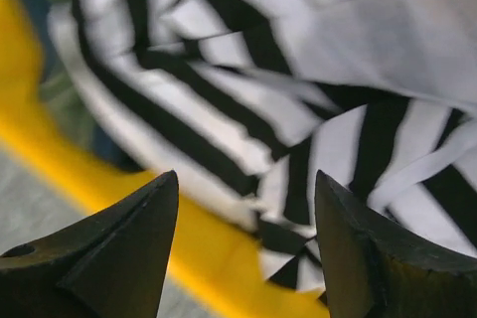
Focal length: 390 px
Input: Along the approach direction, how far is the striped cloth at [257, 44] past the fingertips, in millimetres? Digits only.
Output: 76
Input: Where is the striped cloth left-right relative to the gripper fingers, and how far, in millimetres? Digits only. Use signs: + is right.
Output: 5
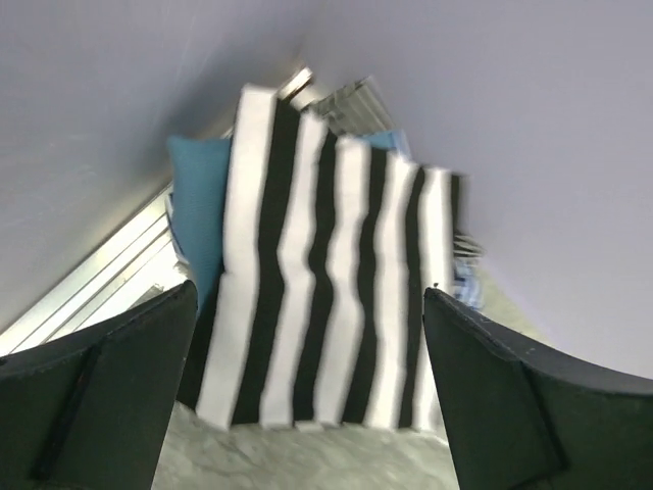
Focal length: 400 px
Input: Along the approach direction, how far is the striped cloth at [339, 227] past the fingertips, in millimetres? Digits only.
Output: 93
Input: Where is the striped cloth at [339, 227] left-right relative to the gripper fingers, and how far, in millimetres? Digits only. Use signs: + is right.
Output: 14
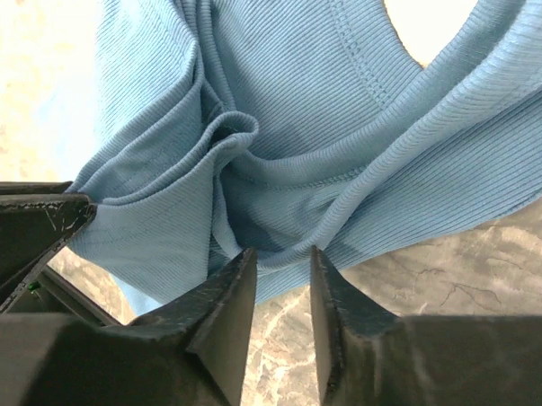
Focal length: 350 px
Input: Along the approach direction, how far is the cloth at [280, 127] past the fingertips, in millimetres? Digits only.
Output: 54
